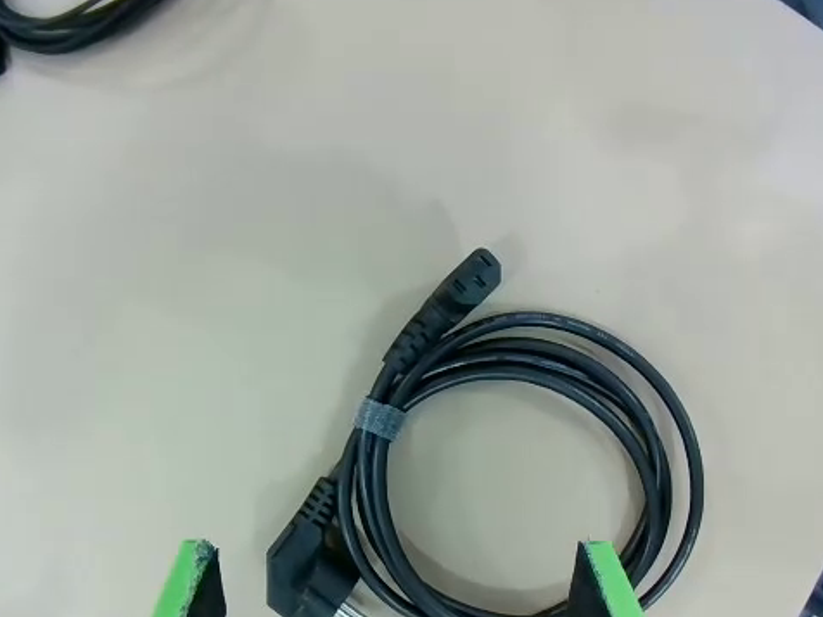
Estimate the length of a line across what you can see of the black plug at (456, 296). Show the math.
Actual size ≈ 5.9 cm
Edges: (389, 364), (496, 258)
Size in pixels = √((496 − 389)² + (364 − 258)²) = 151 px
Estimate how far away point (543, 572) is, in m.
0.272
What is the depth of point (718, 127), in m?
0.251
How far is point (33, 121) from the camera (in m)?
0.263
